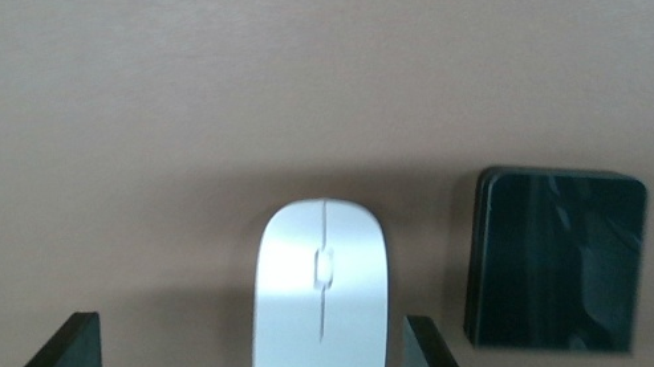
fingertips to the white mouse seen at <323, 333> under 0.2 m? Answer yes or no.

Yes.

